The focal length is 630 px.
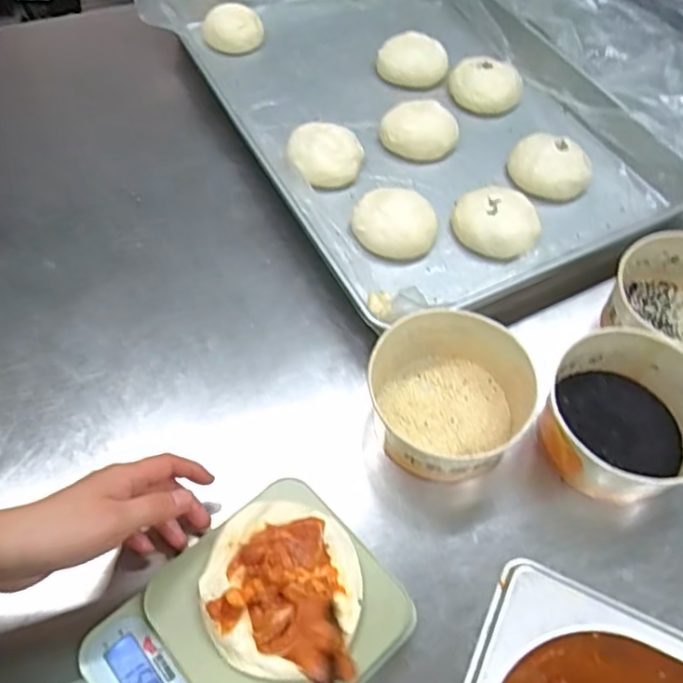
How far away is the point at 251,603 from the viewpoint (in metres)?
0.404

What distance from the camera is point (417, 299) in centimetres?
54.0

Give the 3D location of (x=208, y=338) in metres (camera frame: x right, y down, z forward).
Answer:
(-0.124, -0.003, 0.584)

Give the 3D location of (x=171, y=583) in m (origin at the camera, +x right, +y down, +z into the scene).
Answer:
(-0.117, 0.167, 0.431)

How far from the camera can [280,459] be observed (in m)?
0.531

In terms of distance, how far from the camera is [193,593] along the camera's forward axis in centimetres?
42.4

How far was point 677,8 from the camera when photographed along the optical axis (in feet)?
2.718

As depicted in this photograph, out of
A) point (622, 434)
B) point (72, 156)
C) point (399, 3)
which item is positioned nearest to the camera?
point (622, 434)

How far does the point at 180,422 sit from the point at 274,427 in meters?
0.082

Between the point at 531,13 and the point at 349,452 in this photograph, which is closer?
the point at 349,452

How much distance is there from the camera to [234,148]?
0.708m

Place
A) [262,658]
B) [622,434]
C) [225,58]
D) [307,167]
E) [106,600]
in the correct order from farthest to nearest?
[225,58], [307,167], [622,434], [106,600], [262,658]

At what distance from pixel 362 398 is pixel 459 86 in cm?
45.0

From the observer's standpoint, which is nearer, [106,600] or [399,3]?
[106,600]

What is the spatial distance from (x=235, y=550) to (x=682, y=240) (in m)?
0.485

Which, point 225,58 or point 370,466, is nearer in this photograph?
point 370,466

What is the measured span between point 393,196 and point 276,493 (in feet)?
1.088

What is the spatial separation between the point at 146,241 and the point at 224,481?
27.5cm

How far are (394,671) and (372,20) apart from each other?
0.832m

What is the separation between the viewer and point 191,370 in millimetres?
563

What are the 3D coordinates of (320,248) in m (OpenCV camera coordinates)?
(-0.021, -0.093, 0.626)

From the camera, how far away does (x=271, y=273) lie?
0.630 m

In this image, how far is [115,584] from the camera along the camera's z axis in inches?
18.26
